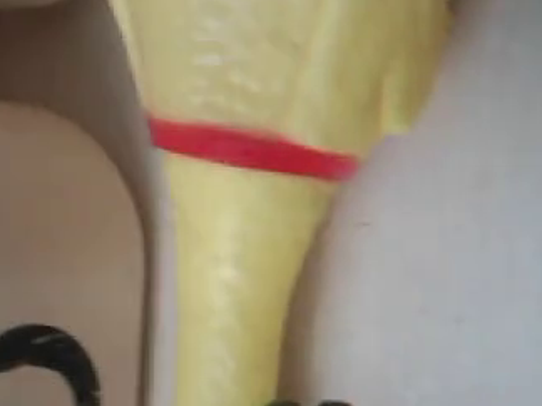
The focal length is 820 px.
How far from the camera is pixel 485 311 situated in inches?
7.59

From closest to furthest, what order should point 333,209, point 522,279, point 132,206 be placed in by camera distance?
point 522,279 < point 333,209 < point 132,206

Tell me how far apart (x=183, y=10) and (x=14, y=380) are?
97 millimetres

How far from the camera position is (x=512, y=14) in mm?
188

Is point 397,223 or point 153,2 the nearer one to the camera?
point 153,2

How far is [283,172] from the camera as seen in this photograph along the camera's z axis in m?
0.174

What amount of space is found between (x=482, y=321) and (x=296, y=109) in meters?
0.070

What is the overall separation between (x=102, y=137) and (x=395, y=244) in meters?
0.103

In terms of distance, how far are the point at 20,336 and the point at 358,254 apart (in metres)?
0.086

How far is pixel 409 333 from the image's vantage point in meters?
0.204

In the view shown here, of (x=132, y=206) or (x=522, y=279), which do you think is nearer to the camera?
(x=522, y=279)

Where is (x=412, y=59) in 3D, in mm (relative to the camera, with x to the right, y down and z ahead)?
(30, -30, 173)

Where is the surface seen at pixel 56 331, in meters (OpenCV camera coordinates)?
(-0.054, 0.032, 0.208)

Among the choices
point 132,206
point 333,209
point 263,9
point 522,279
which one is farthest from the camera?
point 132,206

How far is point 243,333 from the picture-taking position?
0.186 meters

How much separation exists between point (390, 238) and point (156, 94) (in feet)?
0.228

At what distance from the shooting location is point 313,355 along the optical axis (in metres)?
0.220

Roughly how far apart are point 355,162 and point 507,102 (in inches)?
1.57

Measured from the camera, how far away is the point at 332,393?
21.7cm

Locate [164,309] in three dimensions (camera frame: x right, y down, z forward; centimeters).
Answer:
(-3.1, 3.1, 24.1)

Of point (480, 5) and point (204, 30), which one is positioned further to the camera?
point (480, 5)

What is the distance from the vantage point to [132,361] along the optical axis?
236mm

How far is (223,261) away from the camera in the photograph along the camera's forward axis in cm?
18.1
